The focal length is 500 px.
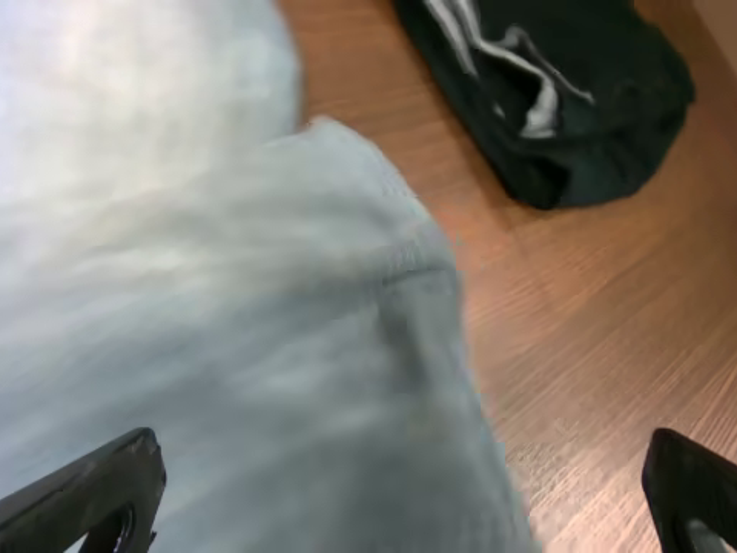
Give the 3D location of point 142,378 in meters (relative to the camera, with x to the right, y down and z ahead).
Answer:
(-0.085, 0.039, 0.195)

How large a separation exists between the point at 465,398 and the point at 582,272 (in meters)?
0.135

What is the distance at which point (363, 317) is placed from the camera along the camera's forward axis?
24.3 cm

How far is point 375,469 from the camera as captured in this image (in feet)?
0.731

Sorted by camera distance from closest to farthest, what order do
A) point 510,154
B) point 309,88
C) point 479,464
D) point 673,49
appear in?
point 479,464 < point 309,88 < point 510,154 < point 673,49

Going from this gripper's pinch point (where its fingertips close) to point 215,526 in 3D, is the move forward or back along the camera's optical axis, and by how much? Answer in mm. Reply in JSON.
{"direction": "forward", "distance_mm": 95}

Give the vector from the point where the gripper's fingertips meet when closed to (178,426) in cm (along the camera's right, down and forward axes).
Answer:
(-7.8, 2.3, 10.0)

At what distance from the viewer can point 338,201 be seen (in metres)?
0.256

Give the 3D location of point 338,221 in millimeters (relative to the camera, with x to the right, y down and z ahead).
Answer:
(-14, -27, 252)

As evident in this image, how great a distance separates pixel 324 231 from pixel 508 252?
11.9 cm

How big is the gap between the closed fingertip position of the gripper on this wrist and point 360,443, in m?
0.135

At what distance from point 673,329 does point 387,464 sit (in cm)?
25.7

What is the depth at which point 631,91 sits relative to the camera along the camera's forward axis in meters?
0.334

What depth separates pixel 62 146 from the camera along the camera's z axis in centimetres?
20.6

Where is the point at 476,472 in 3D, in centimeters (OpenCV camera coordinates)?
(5.4, 9.8, 24.5)

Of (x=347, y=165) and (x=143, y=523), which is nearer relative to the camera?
(x=143, y=523)

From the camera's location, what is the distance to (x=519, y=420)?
10.50 inches

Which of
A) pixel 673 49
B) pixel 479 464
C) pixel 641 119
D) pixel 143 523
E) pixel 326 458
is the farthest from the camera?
pixel 673 49

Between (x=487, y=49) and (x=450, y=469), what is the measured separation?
24.2cm

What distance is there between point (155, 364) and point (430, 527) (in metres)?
0.139

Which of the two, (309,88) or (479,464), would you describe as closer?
(479,464)

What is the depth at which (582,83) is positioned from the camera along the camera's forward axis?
0.308m

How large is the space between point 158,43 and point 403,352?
7.28 inches

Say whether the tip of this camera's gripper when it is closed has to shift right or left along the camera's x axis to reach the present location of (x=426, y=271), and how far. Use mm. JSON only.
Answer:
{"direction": "right", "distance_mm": 25}

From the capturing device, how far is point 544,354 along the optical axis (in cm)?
28.9

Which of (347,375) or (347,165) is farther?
(347,165)

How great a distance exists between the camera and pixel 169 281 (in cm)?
20.9
